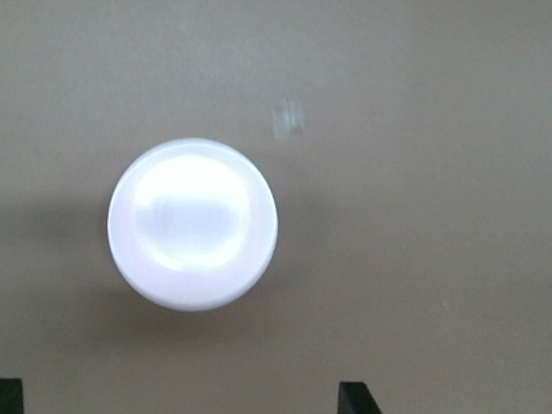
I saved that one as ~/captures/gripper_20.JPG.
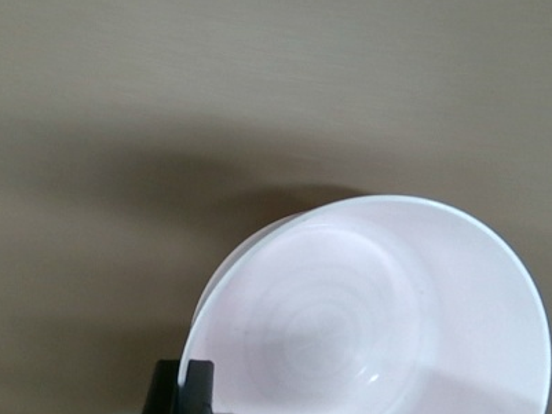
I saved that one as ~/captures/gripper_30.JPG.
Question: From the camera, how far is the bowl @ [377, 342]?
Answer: Roughly 0.209 m.

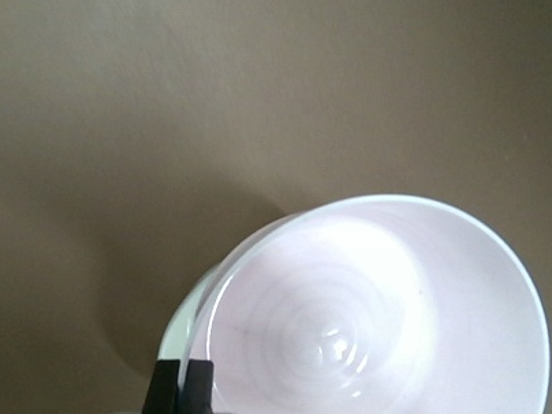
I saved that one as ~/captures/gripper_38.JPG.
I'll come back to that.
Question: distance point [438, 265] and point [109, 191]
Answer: Roughly 0.167 m.

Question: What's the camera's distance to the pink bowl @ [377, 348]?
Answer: Roughly 0.211 m.

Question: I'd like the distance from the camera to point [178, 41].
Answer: Roughly 0.265 m.

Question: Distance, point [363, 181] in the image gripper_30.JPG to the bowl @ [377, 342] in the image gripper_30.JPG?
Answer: Roughly 0.061 m.

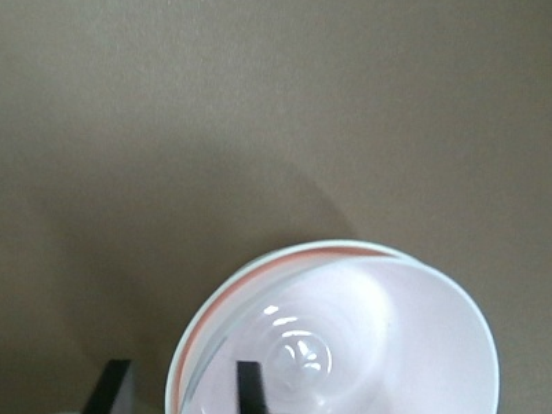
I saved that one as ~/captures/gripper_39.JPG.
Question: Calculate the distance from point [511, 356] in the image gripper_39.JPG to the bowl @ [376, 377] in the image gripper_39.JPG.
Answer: Roughly 0.072 m.

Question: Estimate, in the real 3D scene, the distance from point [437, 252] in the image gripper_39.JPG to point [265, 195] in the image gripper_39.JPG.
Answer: Roughly 0.082 m.

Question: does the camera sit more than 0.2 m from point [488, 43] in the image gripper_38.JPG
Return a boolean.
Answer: True

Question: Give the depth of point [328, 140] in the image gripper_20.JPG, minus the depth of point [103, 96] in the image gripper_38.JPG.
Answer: 0.168 m.

